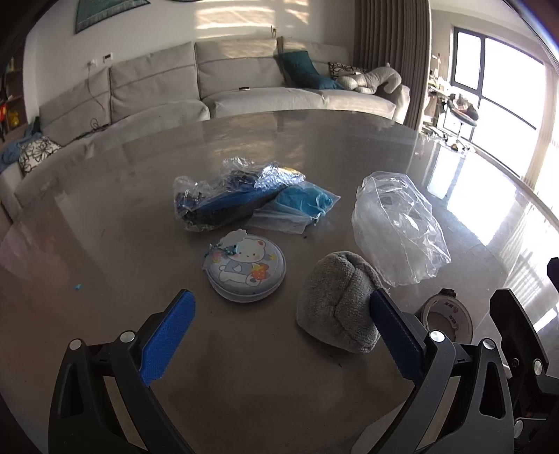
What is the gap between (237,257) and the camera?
14.5 centimetres

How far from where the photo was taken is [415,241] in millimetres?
127

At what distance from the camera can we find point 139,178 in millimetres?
278

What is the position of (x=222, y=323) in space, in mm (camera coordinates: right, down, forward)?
(-37, 57, 126)

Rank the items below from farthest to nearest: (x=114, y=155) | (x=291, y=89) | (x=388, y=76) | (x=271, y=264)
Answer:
(x=388, y=76) → (x=291, y=89) → (x=114, y=155) → (x=271, y=264)

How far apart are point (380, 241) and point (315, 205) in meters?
0.07

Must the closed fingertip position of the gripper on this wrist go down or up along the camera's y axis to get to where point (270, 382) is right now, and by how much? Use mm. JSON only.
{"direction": "down", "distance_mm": 48}

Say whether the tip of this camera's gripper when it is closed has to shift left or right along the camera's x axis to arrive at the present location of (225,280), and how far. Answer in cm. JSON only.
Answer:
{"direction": "left", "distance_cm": 3.5}

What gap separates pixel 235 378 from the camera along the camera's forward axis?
3.95 inches

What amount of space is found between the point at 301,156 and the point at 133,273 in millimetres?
271

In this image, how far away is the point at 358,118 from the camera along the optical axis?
571mm

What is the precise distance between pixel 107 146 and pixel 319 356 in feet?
4.14

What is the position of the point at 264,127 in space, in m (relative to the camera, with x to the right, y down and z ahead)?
(-0.036, -0.243, 0.445)

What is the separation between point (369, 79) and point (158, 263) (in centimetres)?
197.7

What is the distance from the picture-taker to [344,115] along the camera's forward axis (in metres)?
0.59

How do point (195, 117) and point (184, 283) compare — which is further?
point (195, 117)

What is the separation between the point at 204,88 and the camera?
4.215 ft

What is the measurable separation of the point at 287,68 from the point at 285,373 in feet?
6.45

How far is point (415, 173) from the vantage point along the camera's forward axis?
293mm

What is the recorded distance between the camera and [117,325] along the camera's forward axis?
11.5 centimetres

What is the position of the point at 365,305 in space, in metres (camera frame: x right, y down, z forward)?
(0.044, 0.037, 0.102)

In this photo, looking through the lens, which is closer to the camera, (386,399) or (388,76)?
(386,399)

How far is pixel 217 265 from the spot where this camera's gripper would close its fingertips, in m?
0.05

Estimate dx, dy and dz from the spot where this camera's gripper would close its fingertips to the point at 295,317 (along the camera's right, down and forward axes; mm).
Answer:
(10, 18, 0)

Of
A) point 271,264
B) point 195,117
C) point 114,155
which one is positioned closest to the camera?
point 271,264

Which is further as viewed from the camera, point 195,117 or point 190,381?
point 195,117

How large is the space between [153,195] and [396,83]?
1.99m
